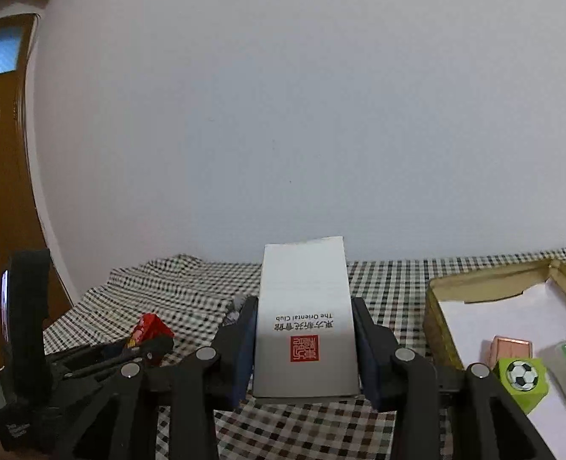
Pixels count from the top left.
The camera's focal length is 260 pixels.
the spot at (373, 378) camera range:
7.1 centimetres
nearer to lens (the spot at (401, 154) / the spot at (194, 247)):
the spot at (401, 154)
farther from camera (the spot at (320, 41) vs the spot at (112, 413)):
the spot at (320, 41)
